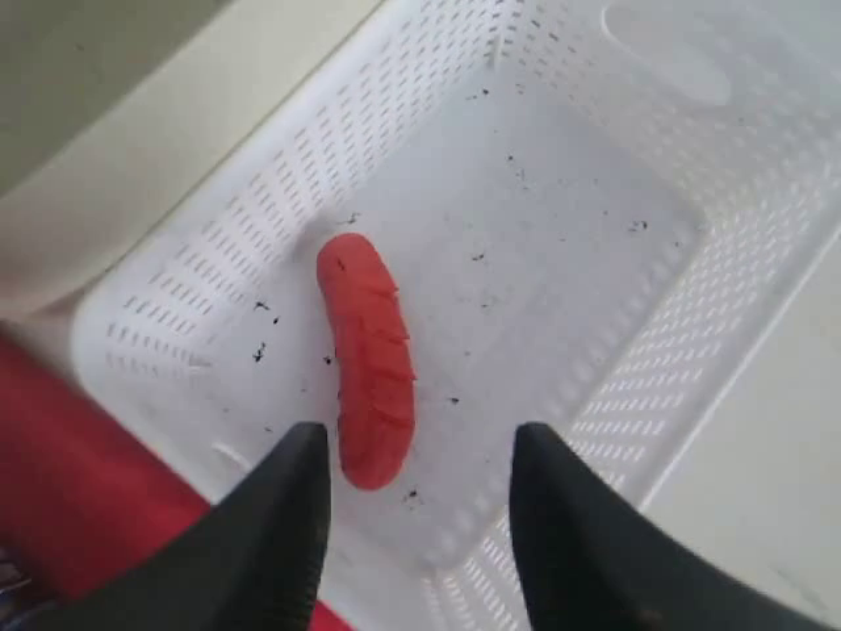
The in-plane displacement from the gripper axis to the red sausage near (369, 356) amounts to 1.8 cm left and 3.0 cm down.
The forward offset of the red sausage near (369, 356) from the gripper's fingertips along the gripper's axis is 10.8 cm.
